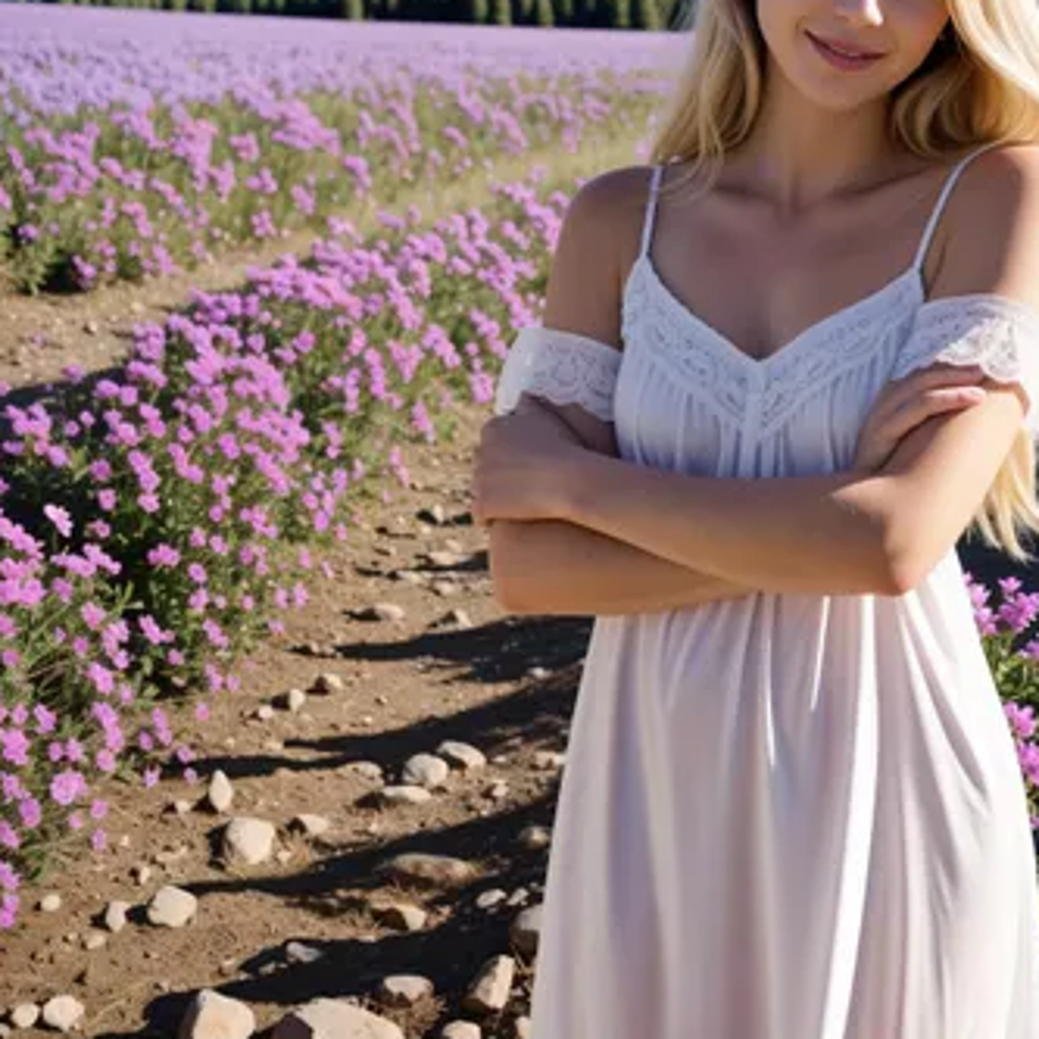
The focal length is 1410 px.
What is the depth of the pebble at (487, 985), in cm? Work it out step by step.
Edge pixels: (504, 954), (480, 1016)
True size: about 16.0 cm
Size in pixels = sqrt((504 - 480)^2 + (1016 - 954)^2) = 66 px
Depth = focal length * true size / size in pixels = 1410 * 16.0 / 66 = 341.8 cm
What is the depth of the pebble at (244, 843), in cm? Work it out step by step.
Edge pixels: (219, 843), (277, 843)
True size: about 16.6 cm
Size in pixels = 277 - 219 = 58 px
Depth = focal length * true size / size in pixels = 1410 * 16.6 / 58 = 403.6 cm
